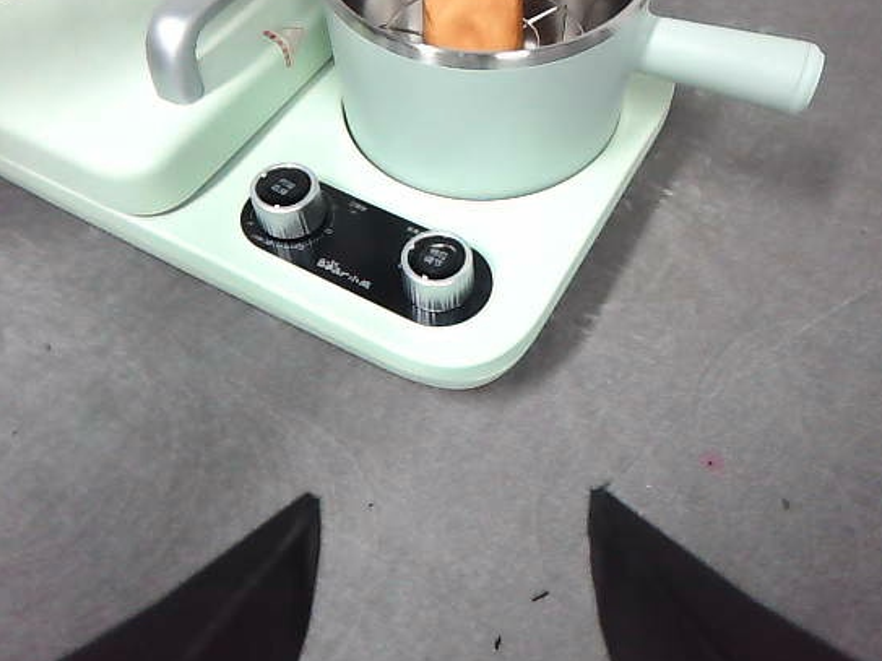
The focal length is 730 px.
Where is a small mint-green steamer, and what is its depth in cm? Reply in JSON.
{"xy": [458, 124], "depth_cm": 33.3}
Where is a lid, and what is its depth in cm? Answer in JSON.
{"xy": [39, 82], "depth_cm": 37.4}
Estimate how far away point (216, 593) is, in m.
0.09
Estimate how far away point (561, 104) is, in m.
0.33
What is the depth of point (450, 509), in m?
0.35
